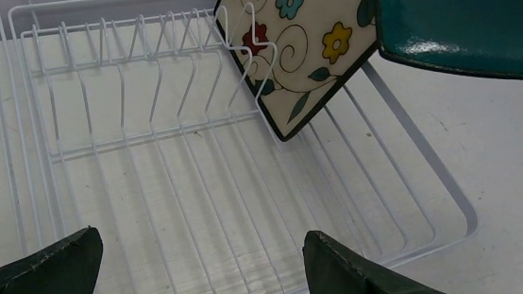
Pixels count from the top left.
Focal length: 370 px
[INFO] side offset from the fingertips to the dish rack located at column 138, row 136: Left: 74 millimeters.
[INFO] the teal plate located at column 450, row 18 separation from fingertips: 212 millimeters.
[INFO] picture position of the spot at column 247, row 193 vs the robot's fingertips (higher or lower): Higher.
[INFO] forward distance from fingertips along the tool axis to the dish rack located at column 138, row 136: 206 millimeters.
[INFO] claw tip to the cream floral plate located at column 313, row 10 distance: 293 millimeters.
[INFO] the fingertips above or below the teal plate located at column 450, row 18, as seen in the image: Below.
